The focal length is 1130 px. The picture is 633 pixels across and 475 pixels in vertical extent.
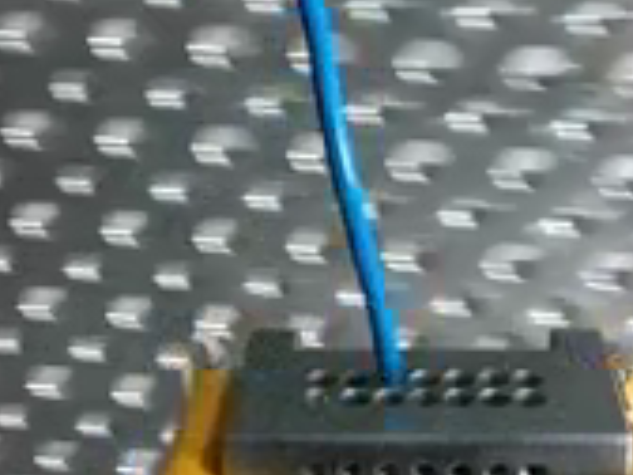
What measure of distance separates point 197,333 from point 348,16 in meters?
0.08

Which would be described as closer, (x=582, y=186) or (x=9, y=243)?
(x=582, y=186)

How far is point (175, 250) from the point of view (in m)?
0.24

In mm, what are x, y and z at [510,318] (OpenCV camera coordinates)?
(40, 17, 229)

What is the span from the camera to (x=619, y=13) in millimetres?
199

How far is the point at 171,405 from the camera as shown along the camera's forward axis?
10.14 inches

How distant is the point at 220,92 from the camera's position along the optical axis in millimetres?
223

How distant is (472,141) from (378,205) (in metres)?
0.02

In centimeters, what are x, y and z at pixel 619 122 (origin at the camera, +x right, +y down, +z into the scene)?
(5.6, -2.1, 20.7)

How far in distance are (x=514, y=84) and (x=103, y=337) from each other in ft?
0.35

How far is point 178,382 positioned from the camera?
0.834ft

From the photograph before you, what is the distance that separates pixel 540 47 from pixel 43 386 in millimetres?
137

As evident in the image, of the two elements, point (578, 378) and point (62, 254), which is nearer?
point (578, 378)

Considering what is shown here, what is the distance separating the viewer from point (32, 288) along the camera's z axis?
0.25m

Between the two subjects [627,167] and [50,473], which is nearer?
[627,167]

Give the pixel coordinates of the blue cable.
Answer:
[329,107]

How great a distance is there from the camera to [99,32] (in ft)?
0.74

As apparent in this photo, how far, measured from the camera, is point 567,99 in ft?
0.68
